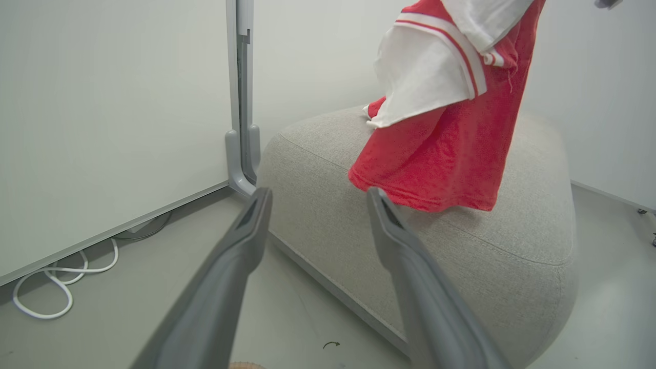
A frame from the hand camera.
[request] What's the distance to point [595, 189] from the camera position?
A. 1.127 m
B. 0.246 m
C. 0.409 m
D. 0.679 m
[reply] A.
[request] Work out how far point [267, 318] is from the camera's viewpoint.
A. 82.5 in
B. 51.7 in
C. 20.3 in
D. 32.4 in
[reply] C.
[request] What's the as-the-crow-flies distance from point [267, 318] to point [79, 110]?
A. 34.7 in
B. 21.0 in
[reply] B.
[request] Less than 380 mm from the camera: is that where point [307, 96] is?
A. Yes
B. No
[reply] B.
